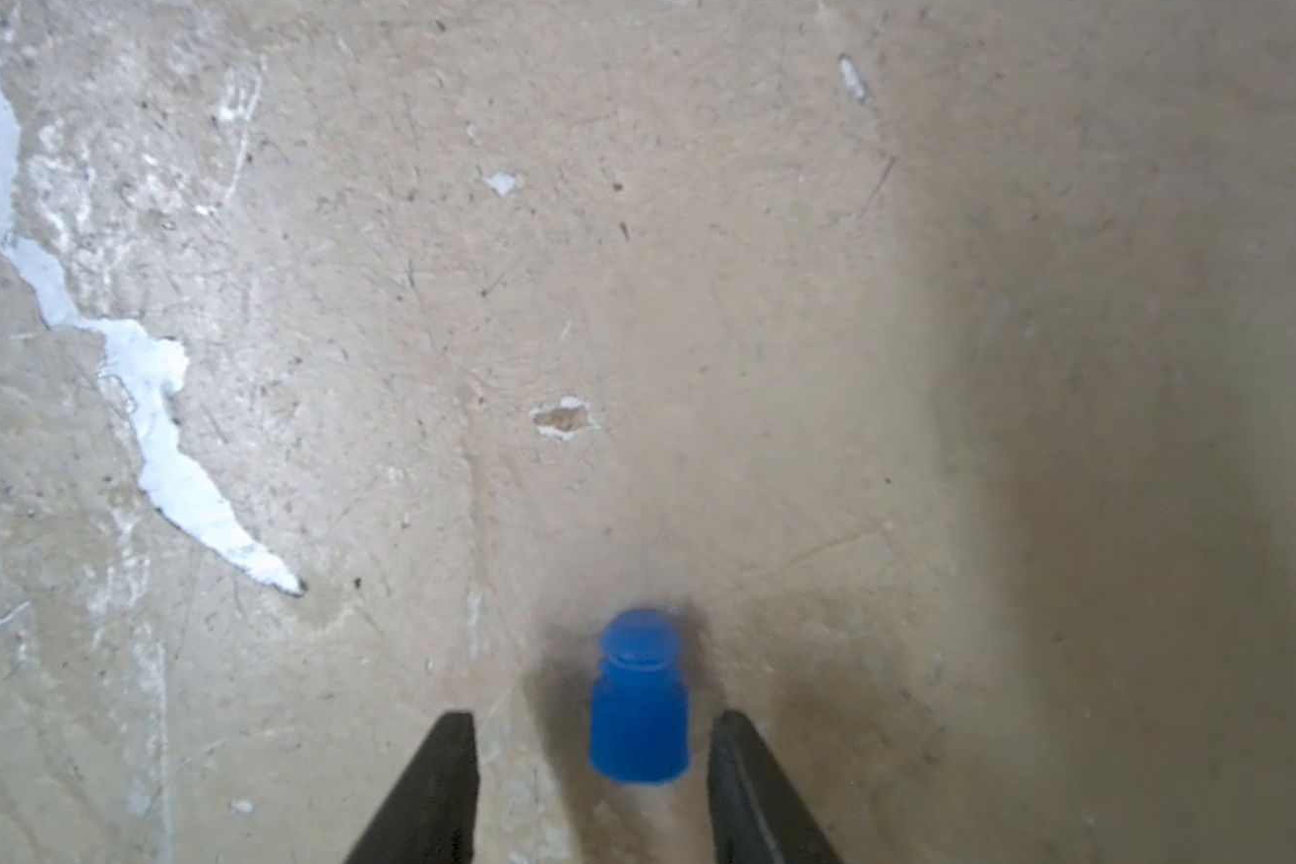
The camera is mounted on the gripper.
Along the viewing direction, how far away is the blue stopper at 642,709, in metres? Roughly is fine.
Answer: roughly 0.10 m
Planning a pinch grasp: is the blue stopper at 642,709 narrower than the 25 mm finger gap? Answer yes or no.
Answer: yes
